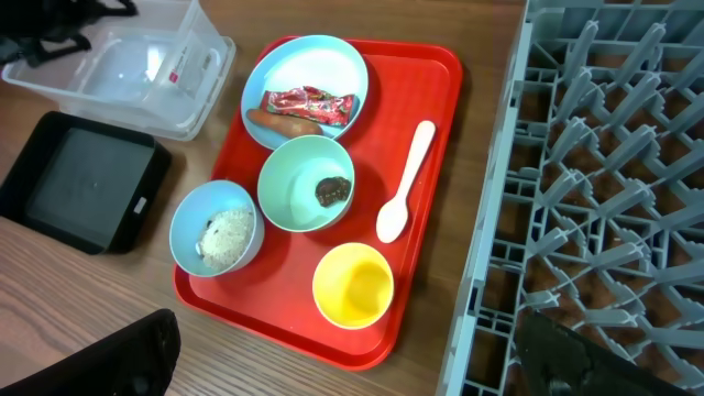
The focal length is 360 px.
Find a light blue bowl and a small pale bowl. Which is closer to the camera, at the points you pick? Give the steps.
Light blue bowl: at (316, 61), depth ≈ 51.7 cm
Small pale bowl: at (311, 158), depth ≈ 45.0 cm
Depths: 45.0 < 51.7
Closer: small pale bowl
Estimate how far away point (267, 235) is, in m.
0.457
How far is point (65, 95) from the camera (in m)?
0.504
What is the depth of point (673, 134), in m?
0.363
